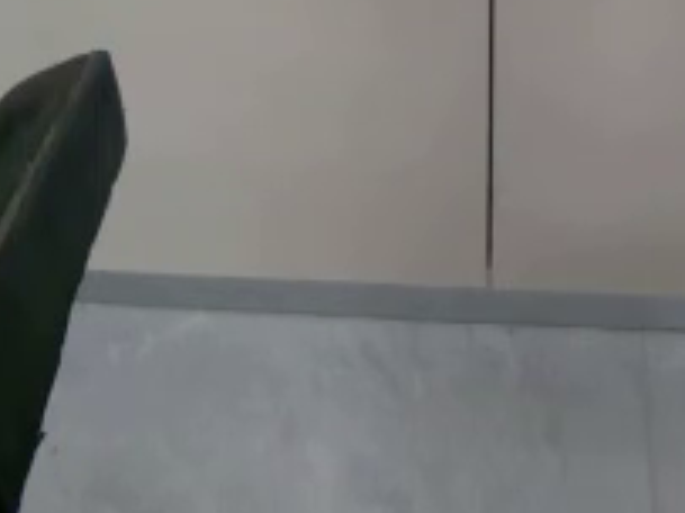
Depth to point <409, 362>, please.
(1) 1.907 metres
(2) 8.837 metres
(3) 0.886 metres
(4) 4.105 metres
3
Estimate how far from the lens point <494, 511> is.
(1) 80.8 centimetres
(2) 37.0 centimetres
1
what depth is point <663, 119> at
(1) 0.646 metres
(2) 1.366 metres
1
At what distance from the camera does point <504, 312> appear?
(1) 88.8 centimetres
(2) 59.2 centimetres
1
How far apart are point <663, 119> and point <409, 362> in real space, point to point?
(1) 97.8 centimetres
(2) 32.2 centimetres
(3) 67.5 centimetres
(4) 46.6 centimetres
2
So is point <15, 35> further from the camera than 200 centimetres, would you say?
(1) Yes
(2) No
2
